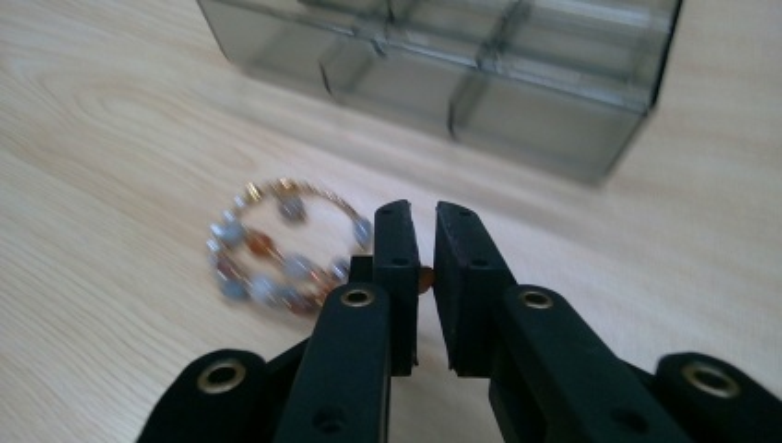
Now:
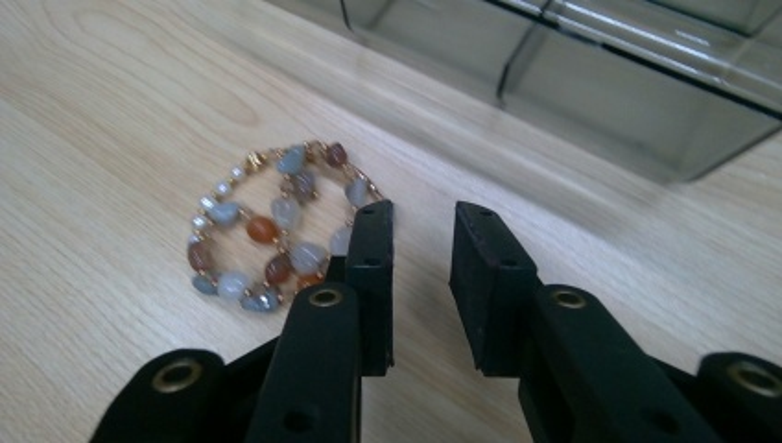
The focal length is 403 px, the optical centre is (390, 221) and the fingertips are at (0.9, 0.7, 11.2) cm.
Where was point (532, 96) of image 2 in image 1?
[478, 129]
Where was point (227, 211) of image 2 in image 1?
[234, 233]
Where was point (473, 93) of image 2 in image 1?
[430, 131]
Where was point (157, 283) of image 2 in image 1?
[167, 301]
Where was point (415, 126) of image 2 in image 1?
[386, 162]
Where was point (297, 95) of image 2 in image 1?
[288, 146]
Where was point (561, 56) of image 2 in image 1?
[498, 97]
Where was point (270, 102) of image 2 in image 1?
[265, 153]
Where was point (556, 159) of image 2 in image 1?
[501, 174]
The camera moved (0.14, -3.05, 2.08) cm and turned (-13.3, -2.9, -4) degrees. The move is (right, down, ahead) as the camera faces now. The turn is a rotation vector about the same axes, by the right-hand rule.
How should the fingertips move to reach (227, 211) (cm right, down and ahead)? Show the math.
Match in image 1: (234, 233)
Lens distortion: small
With the camera's turn undone = (234, 233) rotated by (13.3, 2.9, 4) degrees = (257, 129)
Shift in y = 129 - 211 = -82 px
Pixels from centre = 129 - 221 = -92 px
Depth = (focal length * move down - pixels from centre * move ahead) / shift = (403 * (-3.05) - (-92) * 2.08) / (-82) = (-1229.15 - (-191.36)) / (-82) = -1037.79 / (-82) = 12.7 cm
Right of the camera = (x - centre x) * depth / focal length = (227 - 390) * 12.7 / 403 = -5.1 cm
Down from the camera = (y - centre y) * depth / focal length = (211 - 221) * 12.7 / 403 = -0.3 cm
Offset = (right, down, depth) - fingertips = (-5.1, -0.3, 12.7) - (0.9, 0.7, 11.2) = (-6.0, -1.0, 1.5) cm
Between the fingers? no
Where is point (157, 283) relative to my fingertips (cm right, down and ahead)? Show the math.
Match in image 1: (167, 301)
Lens distortion: small
With the camera's turn undone = (167, 301) rotated by (13.3, 2.9, 4) degrees = (194, 191)
Shift in y = 191 - 283 = -92 px
Pixels from centre = 191 - 221 = -30 px
Depth = (focal length * move down - pixels from centre * move ahead) / shift = (403 * (-3.05) - (-30) * 2.08) / (-92) = (-1229.15 - (-62.4)) / (-92) = -1166.75 / (-92) = 12.7 cm
Right of the camera = (x - centre x) * depth / focal length = (157 - 390) * 12.7 / 403 = -7.3 cm
Down from the camera = (y - centre y) * depth / focal length = (283 - 221) * 12.7 / 403 = 2.0 cm
Offset = (right, down, depth) - fingertips = (-7.3, 2.0, 12.7) - (0.9, 0.7, 11.2) = (-8.2, 1.3, 1.5) cm
Between the fingers? no
